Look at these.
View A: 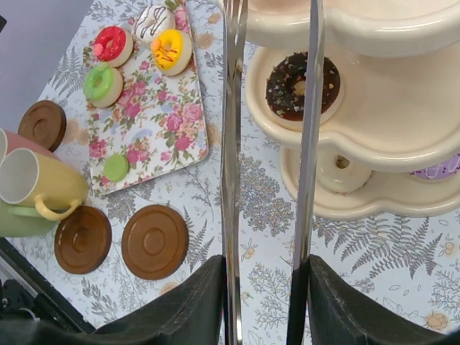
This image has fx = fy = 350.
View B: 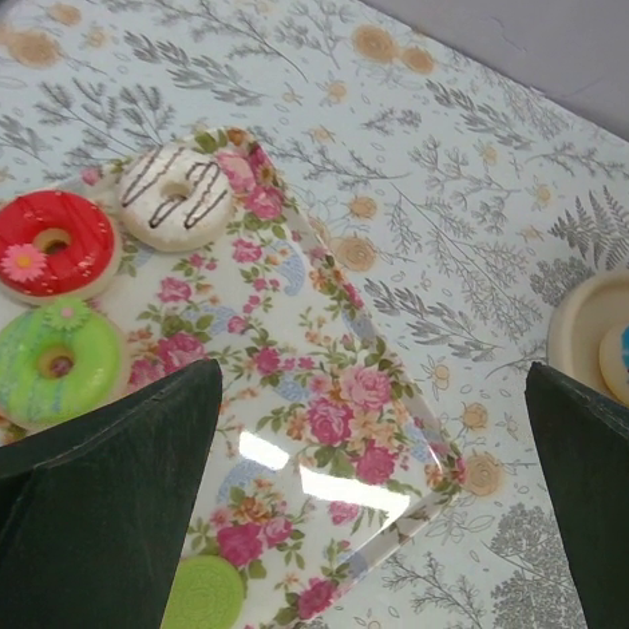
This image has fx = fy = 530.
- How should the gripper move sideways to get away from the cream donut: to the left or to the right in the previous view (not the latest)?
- left
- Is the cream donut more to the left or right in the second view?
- left
